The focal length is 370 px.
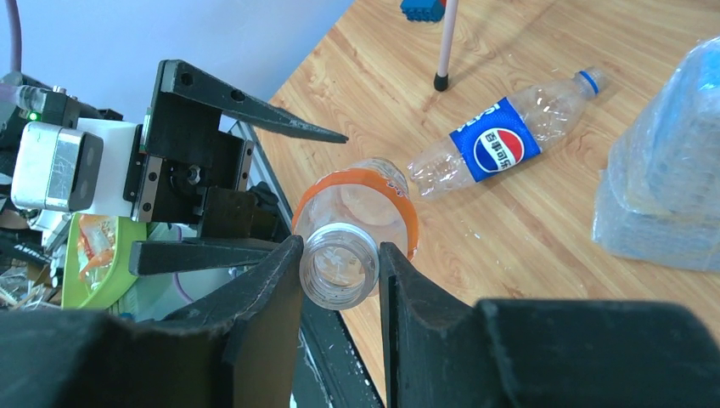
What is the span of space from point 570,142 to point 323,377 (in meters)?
0.421

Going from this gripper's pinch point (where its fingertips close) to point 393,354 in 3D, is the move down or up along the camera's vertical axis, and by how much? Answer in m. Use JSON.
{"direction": "down", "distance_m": 0.018}

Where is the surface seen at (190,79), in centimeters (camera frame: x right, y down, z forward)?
(-10.3, -7.6, 22.5)

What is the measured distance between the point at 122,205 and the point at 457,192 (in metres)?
0.360

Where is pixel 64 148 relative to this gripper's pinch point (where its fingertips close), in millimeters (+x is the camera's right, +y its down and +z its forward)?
(-136, -44, 26)

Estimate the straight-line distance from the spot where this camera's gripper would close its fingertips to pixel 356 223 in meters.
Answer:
0.011

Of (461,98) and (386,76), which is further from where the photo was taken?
(386,76)

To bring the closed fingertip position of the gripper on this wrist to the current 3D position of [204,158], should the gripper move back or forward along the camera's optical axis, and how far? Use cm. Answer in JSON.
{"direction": "forward", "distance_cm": 10.6}

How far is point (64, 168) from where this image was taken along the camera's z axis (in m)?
0.176

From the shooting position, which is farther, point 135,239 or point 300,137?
point 135,239

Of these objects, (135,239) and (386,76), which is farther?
(135,239)

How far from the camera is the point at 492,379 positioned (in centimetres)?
3.2

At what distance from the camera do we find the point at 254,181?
2.329 ft

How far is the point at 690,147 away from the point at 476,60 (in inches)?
13.67

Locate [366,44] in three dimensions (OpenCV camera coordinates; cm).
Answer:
(1.8, -27.9, 64.6)

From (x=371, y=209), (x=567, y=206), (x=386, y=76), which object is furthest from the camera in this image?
(x=386, y=76)

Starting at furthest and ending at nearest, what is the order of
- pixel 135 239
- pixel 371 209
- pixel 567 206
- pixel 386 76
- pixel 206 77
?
1. pixel 135 239
2. pixel 386 76
3. pixel 567 206
4. pixel 206 77
5. pixel 371 209

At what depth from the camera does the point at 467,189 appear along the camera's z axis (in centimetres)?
45.3

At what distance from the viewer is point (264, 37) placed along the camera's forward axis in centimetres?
70.3

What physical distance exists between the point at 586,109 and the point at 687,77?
9.07 inches

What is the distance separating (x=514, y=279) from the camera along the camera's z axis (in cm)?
38.9

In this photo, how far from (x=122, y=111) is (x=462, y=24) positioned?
623 millimetres

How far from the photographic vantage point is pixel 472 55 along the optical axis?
0.507 m

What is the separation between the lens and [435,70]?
1.764ft

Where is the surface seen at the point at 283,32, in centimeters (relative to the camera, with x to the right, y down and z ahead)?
(-14.3, -33.1, 71.1)

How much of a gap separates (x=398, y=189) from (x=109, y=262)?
0.900 metres

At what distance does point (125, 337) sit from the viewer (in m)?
0.041
